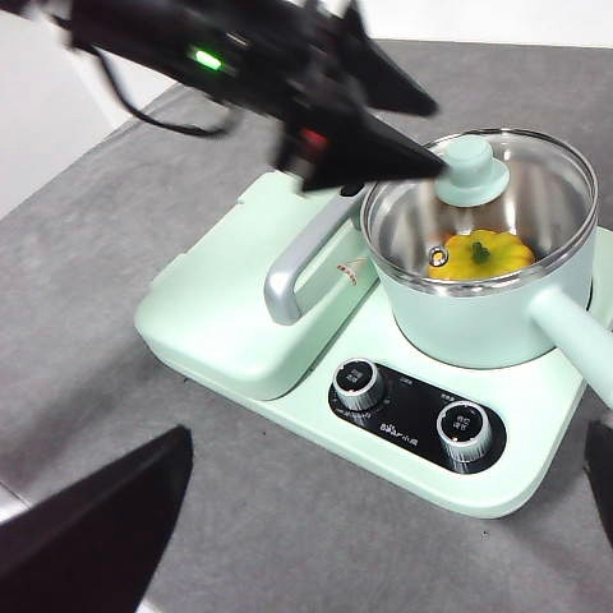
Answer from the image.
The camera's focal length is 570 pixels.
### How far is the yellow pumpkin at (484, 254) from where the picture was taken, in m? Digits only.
0.399

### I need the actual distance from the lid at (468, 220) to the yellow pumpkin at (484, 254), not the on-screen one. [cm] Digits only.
3.7

